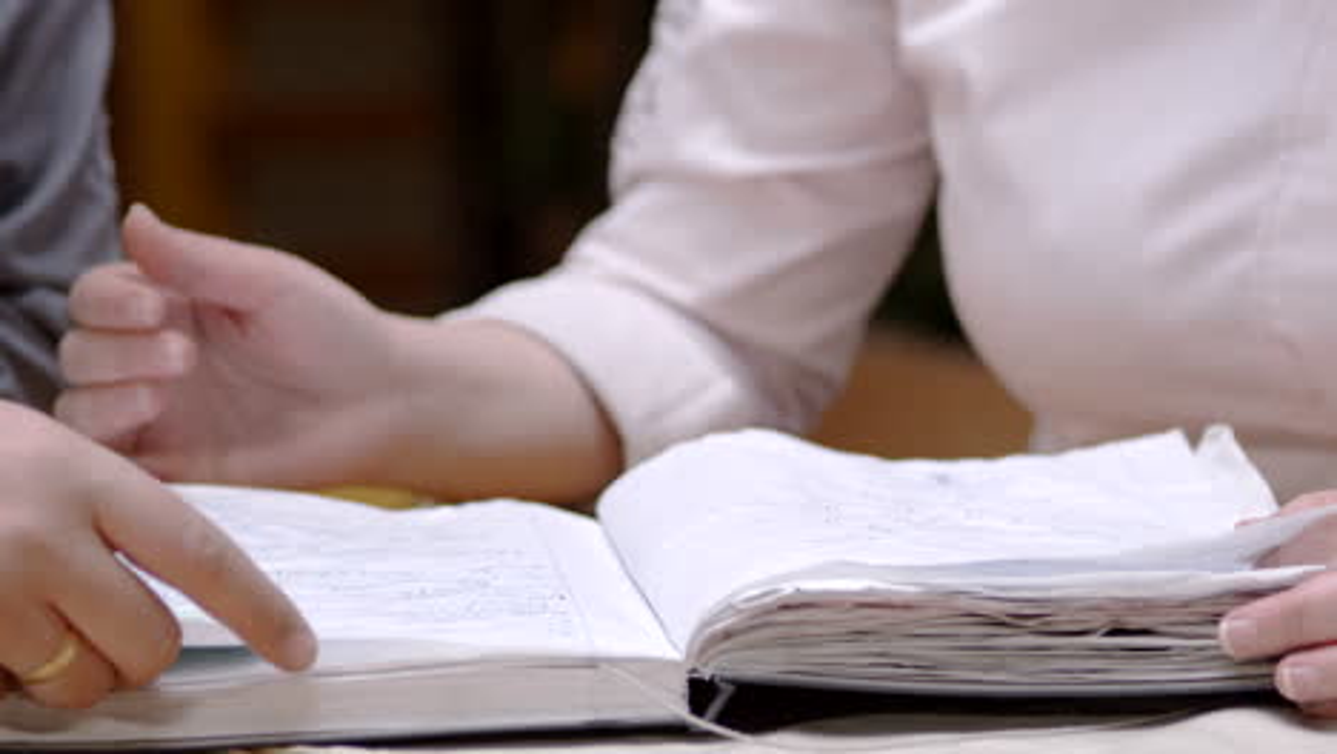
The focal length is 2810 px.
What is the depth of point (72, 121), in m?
1.119
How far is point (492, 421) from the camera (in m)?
1.173
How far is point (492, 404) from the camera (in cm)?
117.7
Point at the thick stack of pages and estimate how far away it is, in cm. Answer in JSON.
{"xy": [958, 566], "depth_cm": 81.6}
